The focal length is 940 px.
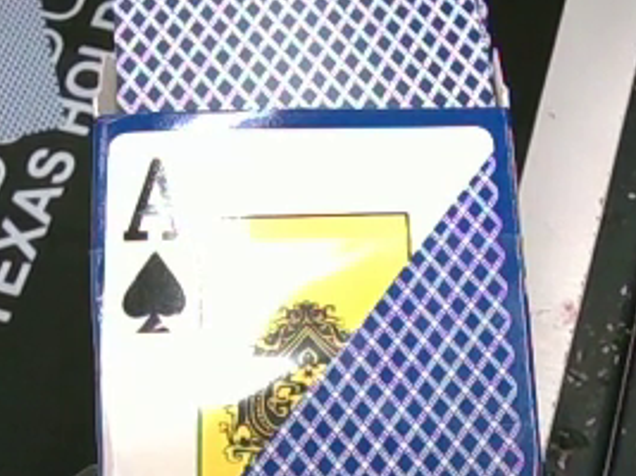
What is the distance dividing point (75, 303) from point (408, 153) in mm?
328

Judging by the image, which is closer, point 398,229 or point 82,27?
point 398,229

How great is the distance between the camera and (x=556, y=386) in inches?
16.58

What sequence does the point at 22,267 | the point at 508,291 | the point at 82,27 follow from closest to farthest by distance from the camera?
the point at 508,291
the point at 22,267
the point at 82,27

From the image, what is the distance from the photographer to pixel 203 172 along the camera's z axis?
0.147 meters

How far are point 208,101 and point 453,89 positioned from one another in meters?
0.040

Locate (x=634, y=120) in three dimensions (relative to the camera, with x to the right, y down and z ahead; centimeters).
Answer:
(16.4, -6.0, 48.6)

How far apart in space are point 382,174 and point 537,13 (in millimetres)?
401

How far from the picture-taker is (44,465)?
1.350 ft

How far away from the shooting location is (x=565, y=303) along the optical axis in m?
0.440

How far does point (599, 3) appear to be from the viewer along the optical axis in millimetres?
519

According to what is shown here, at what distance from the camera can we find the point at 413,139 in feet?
0.490

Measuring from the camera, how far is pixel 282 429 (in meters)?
0.128

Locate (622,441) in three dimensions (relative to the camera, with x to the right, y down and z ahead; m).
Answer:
(0.139, 0.092, 0.411)

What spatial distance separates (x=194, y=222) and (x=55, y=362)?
0.314 metres

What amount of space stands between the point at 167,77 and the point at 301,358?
54mm

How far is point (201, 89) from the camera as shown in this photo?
15.7cm

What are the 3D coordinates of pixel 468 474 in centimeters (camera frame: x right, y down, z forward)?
(2.1, 3.3, 12.5)

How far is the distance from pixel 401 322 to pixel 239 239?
0.027m

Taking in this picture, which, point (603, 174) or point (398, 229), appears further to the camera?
point (603, 174)

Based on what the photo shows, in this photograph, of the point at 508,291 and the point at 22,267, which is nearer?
the point at 508,291

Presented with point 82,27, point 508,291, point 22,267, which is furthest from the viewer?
point 82,27

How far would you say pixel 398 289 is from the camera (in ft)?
0.451
